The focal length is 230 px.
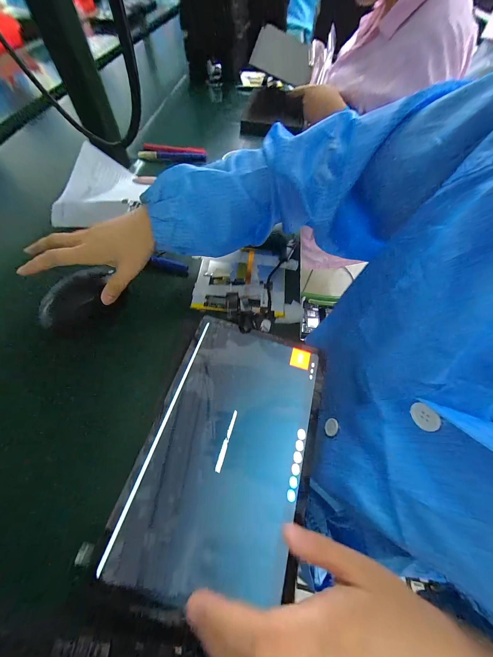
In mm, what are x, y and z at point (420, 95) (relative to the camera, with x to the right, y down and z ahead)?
(152, -205, 205)

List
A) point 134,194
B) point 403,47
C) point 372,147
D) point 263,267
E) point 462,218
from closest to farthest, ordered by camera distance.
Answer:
point 462,218 < point 372,147 < point 263,267 < point 134,194 < point 403,47

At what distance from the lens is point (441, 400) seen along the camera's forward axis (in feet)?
0.527

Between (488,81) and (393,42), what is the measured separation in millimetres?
550

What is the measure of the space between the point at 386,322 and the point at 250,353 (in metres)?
0.141

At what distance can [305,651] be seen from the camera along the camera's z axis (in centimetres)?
11.6

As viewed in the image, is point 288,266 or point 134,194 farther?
point 134,194

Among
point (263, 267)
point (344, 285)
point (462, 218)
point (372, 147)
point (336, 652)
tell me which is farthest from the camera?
point (344, 285)

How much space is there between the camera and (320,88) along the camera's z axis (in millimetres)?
551

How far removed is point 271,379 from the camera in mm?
257

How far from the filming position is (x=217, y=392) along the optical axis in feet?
0.806

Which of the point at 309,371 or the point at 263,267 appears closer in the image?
the point at 309,371

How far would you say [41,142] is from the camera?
92.1cm

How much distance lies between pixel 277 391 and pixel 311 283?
0.997m

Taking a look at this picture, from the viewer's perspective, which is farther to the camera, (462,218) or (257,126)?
(257,126)

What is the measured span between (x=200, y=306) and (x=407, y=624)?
315 mm

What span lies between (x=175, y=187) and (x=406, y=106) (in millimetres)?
223

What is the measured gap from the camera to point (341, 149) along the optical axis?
0.247 meters

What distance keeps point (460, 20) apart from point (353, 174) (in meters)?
0.588

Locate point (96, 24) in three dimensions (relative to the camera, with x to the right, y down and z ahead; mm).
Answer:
(-702, -1420, 1092)

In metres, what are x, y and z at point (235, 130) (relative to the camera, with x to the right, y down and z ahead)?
(-0.031, -0.552, 0.650)

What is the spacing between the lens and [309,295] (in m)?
0.953

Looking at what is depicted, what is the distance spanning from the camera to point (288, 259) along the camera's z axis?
1.224 feet
